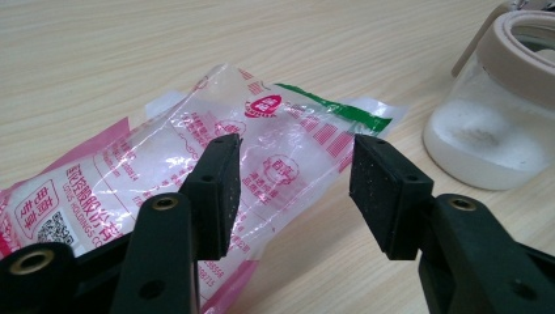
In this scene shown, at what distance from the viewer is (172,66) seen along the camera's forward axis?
273mm

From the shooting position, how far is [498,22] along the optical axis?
16.5 centimetres

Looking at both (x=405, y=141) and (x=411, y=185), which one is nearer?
(x=411, y=185)

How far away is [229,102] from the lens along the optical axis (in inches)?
7.47

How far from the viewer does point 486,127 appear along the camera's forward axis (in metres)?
0.172

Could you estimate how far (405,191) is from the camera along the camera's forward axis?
0.076 meters

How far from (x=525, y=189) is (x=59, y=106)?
1.211 ft

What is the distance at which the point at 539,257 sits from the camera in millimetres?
63

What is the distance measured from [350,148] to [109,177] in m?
0.130

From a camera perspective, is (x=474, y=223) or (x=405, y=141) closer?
(x=474, y=223)

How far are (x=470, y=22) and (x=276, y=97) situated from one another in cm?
33.0

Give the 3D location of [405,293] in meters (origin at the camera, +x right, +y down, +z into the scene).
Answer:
(0.072, 0.077, 0.158)

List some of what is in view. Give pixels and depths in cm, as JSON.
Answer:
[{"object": "packet", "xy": [279, 156], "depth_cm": 16.5}, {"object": "jar", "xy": [488, 131], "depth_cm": 17.2}]

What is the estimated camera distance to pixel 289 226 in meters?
0.179

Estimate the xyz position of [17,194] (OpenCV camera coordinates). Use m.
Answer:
(-0.139, 0.020, 0.151)

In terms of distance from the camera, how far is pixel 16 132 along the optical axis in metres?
0.213

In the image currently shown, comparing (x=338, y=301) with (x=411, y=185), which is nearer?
(x=411, y=185)
